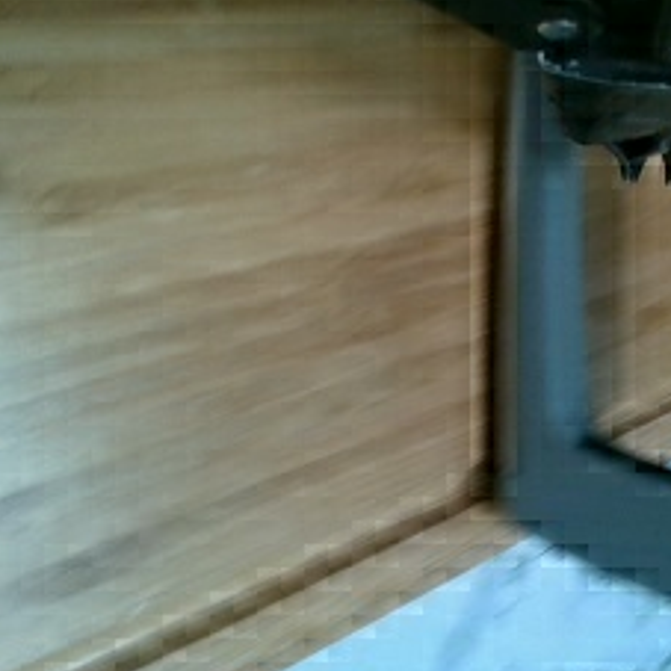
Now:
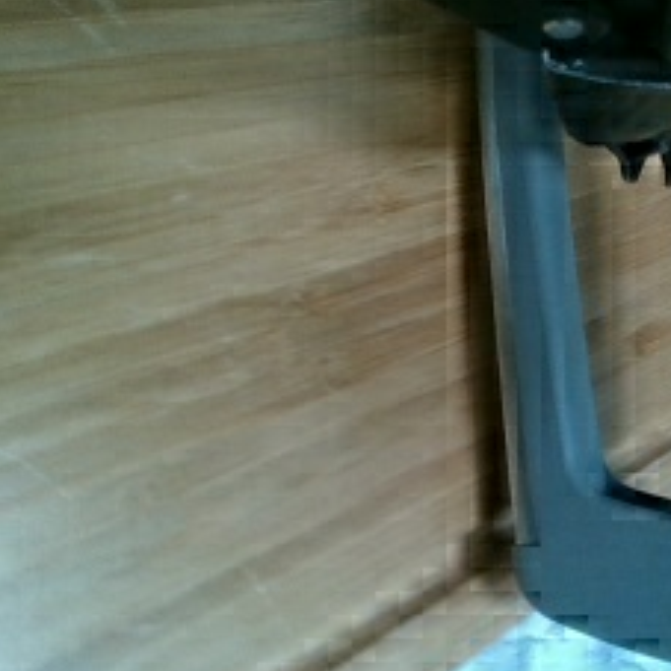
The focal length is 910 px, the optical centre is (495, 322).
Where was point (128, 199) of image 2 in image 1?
[216, 166]
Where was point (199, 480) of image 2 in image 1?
[258, 401]
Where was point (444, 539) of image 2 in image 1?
[457, 470]
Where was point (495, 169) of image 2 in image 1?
[526, 156]
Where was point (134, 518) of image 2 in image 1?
[205, 427]
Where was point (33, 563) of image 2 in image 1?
[125, 455]
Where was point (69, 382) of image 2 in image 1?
[161, 314]
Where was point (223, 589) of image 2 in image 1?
[271, 492]
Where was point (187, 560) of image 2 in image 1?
[244, 465]
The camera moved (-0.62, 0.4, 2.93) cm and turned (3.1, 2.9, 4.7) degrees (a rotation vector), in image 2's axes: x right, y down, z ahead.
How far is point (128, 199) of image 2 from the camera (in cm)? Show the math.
Match in image 1: (216, 166)
Lens distortion: small
With the camera's turn undone = (216, 166) rotated by (-3.1, -2.9, -4.7) degrees = (157, 239)
Disparity in y = 239 - 199 = 40 px
Pixels from centre = 239 - 322 = -83 px
Depth = (focal length · move down - pixels from centre · move ahead) / disparity = (910 · 0.4 - (-83) · 2.93) / 40 = (364 - (-243.19)) / 40 = 607.19 / 40 = 15.2 cm
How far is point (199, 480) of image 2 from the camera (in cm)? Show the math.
Match in image 1: (258, 401)
Lens distortion: small
With the camera's turn undone = (258, 401) rotated by (-3.1, -2.9, -4.7) degrees = (216, 474)
Disparity in x = 216 - 199 = 17 px
Pixels from centre = 216 - 495 = -279 px
Depth = (focal length · move right - pixels from centre · move ahead) / disparity = (910 · (-0.62) - (-279) · 2.93) / 17 = (-564.2 - (-817.47)) / 17 = 253.27 / 17 = 14.9 cm
